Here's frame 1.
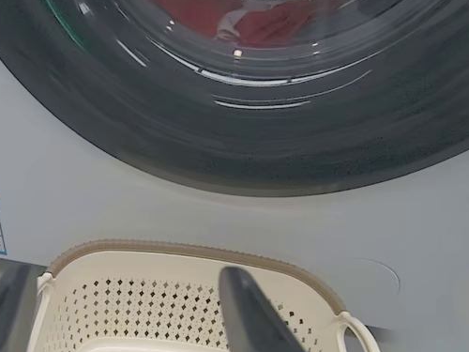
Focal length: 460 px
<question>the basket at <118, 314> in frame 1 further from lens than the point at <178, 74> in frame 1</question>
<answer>yes</answer>
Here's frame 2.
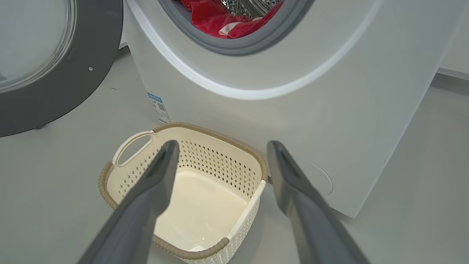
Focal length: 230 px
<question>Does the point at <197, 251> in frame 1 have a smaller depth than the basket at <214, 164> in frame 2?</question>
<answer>yes</answer>
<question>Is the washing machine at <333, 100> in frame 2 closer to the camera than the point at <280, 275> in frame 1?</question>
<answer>yes</answer>
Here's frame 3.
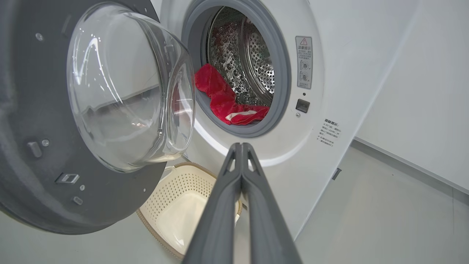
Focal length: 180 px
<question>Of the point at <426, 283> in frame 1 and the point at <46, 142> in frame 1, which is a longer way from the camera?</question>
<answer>the point at <426, 283> in frame 1</answer>
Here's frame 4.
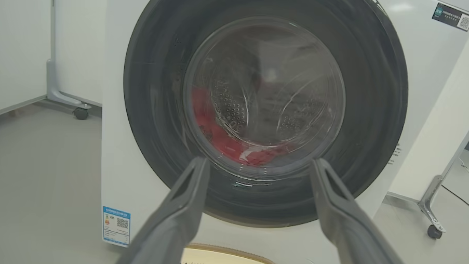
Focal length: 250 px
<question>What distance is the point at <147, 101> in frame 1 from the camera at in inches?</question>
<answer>approx. 14.0 inches</answer>
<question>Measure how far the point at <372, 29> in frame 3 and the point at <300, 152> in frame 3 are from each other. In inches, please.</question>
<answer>approx. 8.4 inches</answer>
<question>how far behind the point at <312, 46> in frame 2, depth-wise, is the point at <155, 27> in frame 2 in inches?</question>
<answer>approx. 6.0 inches</answer>
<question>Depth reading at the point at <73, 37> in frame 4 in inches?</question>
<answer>approx. 41.3 inches</answer>
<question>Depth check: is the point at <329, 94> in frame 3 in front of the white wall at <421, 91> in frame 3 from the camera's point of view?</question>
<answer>yes</answer>
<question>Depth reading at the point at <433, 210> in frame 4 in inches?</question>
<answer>approx. 43.7 inches</answer>
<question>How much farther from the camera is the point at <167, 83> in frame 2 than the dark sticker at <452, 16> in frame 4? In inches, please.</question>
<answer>8.0 inches</answer>
